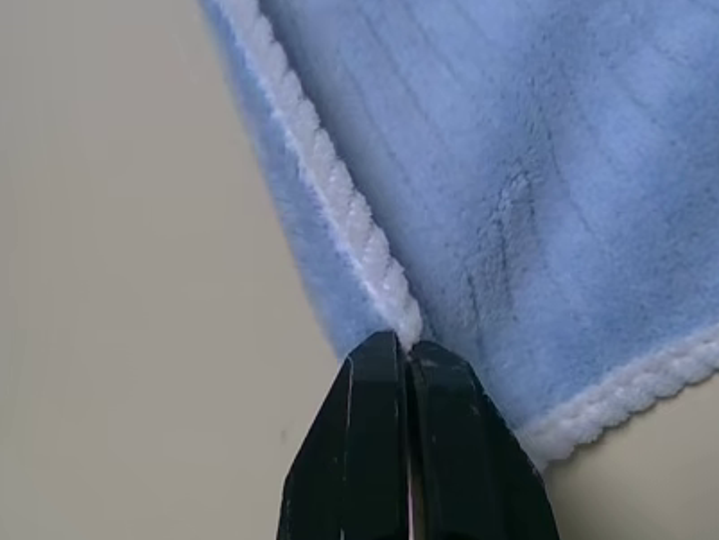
Q1. What is the distance between the camera and pixel <486, 465>? Tell me briefly.
A1. Estimated at 0.088 metres.

Q2. What's the z-distance of pixel <106, 524> from the camera? Tell me briefly.
A2. About 0.160 metres from the camera.

Q3. I want to know how far pixel <693, 85> is from the camera. Answer in a sentence.
A3. It's about 0.157 metres away.

Q4. Nearer to camera: pixel <477, 323>, or pixel <388, 33>? Tell me briefly.
A4. Closer: pixel <477, 323>

Q5. What's the range from the camera to pixel <580, 332>? Tell me briefly.
A5. 0.142 metres.

Q6. Give me the depth of pixel <581, 203>. Answer in a sentence.
A6. That's 0.152 metres.

Q7. Estimate the true distance between pixel <477, 323> and pixel <693, 85>. Answer in a sentence.
A7. I get 0.071 metres.

Q8. Give an estimate of the distance between pixel <106, 524> and pixel <388, 33>. Tell me briefly.
A8. Roughly 0.137 metres in a straight line.

